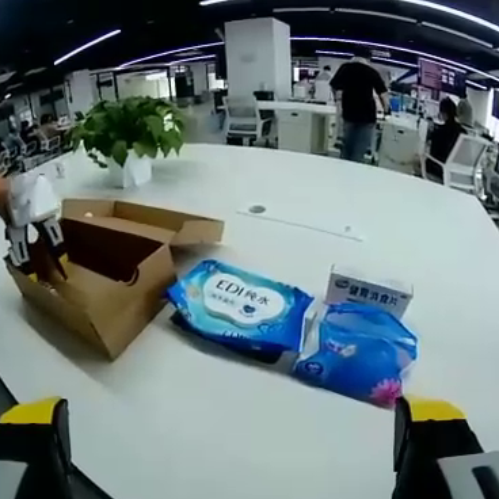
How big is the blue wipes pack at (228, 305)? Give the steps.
Real size ≈ 17.2 cm
Edges: (173, 287), (301, 330)
Size in pixels = sqrt((301 - 173)^2 + (330 - 287)^2) = 135 px
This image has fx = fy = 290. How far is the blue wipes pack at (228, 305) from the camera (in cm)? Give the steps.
Depth = focal length * real size / size in pixels = 290 * 17.2 / 135 = 36.9 cm
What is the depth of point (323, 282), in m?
0.437
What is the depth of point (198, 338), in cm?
36.4
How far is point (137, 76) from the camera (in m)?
4.987
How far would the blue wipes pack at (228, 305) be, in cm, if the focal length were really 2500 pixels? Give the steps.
Depth = focal length * real size / size in pixels = 2500 * 17.2 / 135 = 318.5 cm
